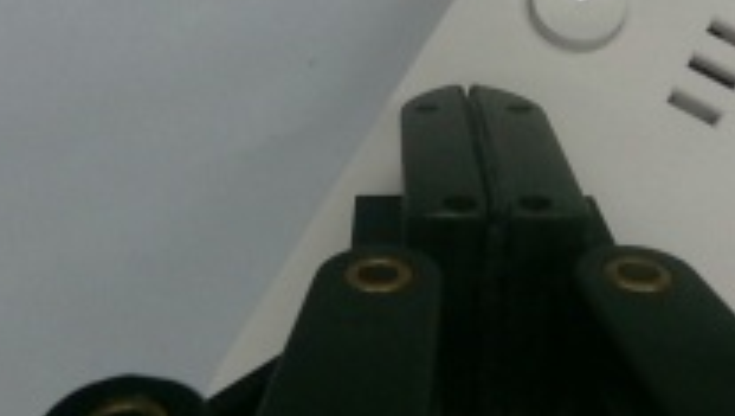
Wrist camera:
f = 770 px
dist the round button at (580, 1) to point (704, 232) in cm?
approx 3.8 centimeters

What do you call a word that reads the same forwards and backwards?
It's called a palindrome.

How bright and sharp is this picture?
Rather dim and a bit soft.

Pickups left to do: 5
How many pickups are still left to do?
5 pickups.

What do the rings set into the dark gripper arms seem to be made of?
They look like a brassy metal.

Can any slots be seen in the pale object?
Yes, there are a few short slots near the upper right corner.

